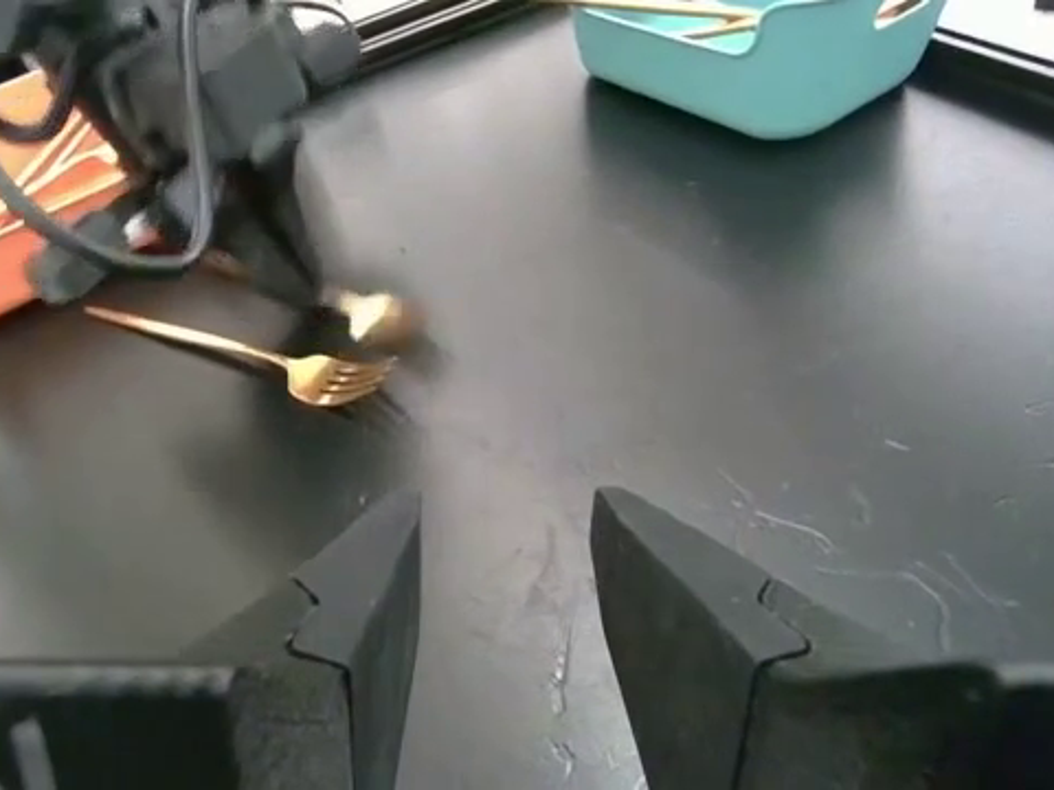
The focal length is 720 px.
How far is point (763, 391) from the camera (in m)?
0.283
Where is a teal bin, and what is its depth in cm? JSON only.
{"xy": [771, 80], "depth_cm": 36.1}
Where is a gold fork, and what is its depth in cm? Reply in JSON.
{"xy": [328, 382], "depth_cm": 32.3}
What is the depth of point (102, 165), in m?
0.417
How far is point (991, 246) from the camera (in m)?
0.311
